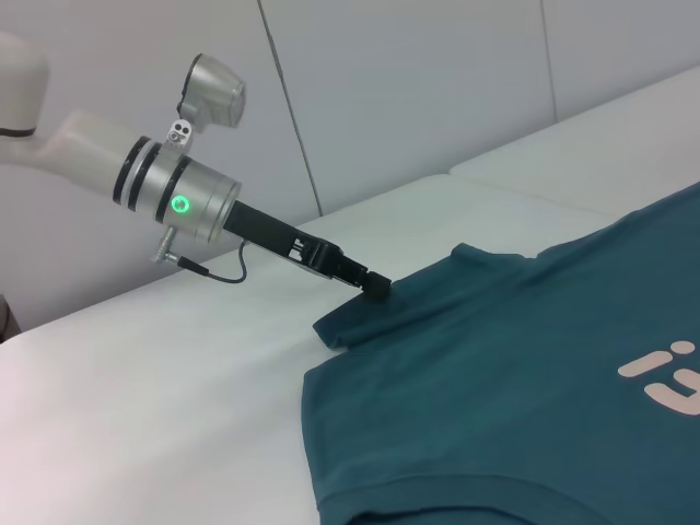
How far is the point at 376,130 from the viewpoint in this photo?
0.884m

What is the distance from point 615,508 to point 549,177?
0.514 m

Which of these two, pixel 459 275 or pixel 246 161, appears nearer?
pixel 459 275

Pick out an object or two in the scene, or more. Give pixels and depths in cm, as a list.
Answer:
- white table (165, 416): 51.4 cm
- blue shirt (492, 373): 44.4 cm

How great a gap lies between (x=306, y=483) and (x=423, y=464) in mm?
73

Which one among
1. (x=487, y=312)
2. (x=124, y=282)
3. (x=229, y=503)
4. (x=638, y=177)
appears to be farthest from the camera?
(x=124, y=282)

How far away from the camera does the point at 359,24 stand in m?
0.836

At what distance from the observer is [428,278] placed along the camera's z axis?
604 mm

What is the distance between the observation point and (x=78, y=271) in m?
0.793

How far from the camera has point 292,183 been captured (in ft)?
2.824

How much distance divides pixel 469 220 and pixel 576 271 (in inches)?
7.72

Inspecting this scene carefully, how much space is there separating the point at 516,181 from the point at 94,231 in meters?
0.503

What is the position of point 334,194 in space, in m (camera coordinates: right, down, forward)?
(-0.030, -0.096, 0.887)

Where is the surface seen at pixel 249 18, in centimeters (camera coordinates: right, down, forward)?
(-12.5, -29.0, 78.2)

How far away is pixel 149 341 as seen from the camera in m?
0.644

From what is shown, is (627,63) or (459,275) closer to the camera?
(459,275)

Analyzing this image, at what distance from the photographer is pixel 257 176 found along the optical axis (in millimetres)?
840

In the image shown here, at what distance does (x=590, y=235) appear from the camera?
0.585 m
